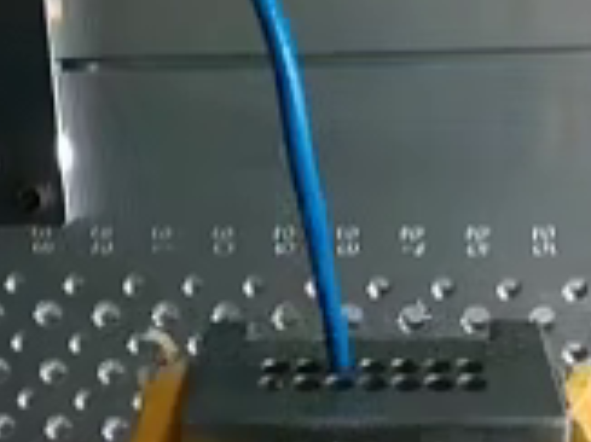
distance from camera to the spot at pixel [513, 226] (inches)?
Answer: I'd say 12.8 in.
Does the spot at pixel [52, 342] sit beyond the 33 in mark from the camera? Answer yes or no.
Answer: no
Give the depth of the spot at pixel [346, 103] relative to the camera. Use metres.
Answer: The spot at pixel [346, 103] sits about 0.327 m away.
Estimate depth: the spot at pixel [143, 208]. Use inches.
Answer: Somewhere near 13.7 in.
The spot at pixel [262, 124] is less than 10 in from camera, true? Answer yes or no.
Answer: no
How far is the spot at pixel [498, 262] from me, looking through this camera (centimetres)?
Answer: Its depth is about 32.8 cm.
